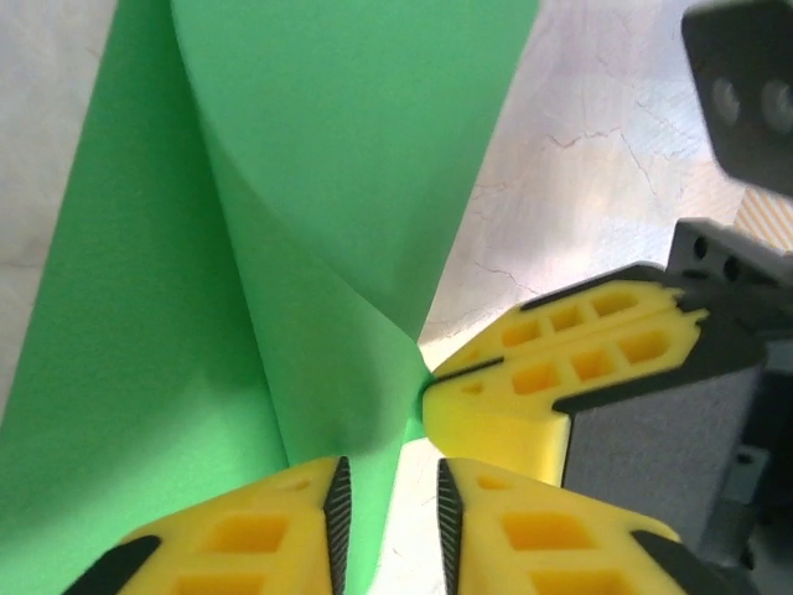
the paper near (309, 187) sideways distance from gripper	0.7 inches left
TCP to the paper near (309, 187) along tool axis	1.4 inches
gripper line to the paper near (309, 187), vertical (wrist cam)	1.9 inches up
